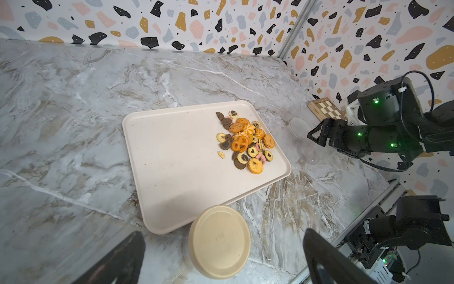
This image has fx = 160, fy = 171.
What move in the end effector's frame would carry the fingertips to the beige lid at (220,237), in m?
0.005 m to the left; 0.100 m down; 0.072 m forward
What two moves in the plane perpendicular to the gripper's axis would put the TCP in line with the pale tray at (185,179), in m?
0.083 m to the left; 0.122 m down
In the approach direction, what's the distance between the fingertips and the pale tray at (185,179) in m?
~0.211 m
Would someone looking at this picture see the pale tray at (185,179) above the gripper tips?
yes
